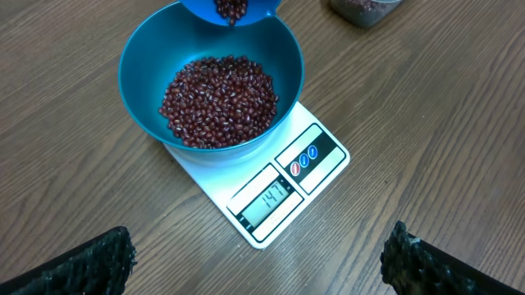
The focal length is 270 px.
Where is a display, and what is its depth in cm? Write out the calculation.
Pixel: (268, 200)
Edge pixels: (248, 220), (282, 186)
Apparent size = sqrt((282 - 248)**2 + (220 - 186)**2) = 48 px
Real size ~ 5.2 cm
Distance = focal length * real size / apparent size = 270 * 5.2 / 48 = 29.2 cm
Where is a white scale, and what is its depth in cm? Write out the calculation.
Pixel: (261, 183)
Edge pixels: (212, 200), (306, 109)
Apparent size = sqrt((306 - 212)**2 + (200 - 109)**2) = 131 px
Real size ~ 15.2 cm
Distance = focal length * real size / apparent size = 270 * 15.2 / 131 = 31.3 cm
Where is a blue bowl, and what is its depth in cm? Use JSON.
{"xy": [174, 39], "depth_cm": 28.6}
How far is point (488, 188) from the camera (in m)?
0.320
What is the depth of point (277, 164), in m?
0.299
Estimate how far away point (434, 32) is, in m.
0.400
